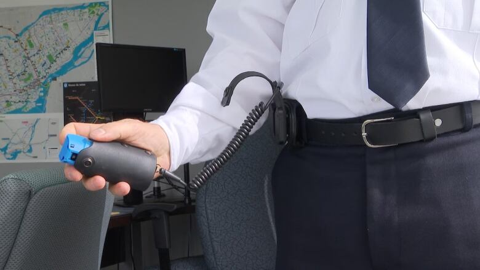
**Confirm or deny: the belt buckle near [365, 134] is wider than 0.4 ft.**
No

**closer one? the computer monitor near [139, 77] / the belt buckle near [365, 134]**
That's the belt buckle.

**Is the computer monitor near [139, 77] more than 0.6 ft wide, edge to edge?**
Yes

